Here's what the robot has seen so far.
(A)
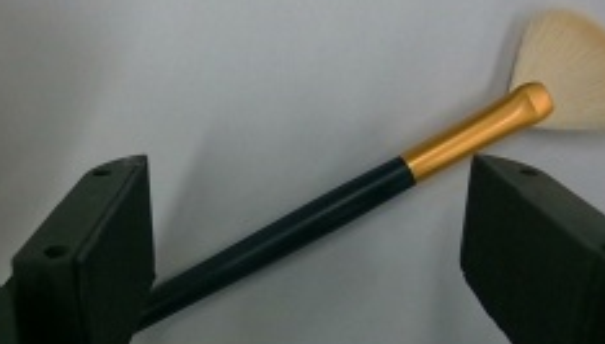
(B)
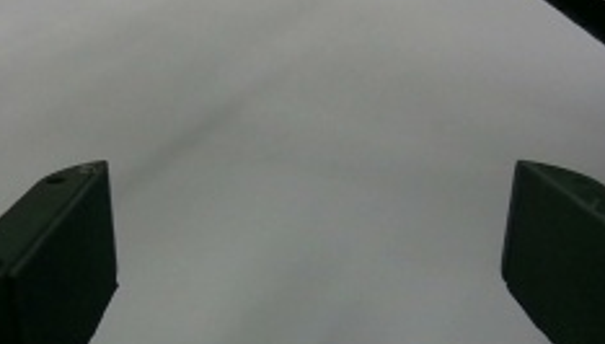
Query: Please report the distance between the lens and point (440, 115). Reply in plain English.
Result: Depth: 29.1 cm.
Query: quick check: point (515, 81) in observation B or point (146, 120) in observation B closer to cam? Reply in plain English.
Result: Looks like point (146, 120) in observation B.
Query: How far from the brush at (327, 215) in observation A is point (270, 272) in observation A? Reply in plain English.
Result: Just about 1.9 cm.
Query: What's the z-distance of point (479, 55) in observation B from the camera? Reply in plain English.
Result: It's 33.5 cm away.
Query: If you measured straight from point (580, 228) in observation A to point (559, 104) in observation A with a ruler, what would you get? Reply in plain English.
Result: About 6.5 cm.
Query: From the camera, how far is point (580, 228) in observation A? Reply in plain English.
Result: That's 7.7 cm.
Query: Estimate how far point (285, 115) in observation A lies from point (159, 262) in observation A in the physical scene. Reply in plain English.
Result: Close to 4.4 cm.
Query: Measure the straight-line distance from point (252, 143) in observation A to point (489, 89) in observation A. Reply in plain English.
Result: It comes to 5.7 cm.
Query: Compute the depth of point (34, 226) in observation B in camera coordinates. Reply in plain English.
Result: The depth is 7.4 cm.
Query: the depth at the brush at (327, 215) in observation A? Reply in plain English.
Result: Its depth is about 12.6 cm.
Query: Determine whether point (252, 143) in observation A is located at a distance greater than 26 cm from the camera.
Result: No.
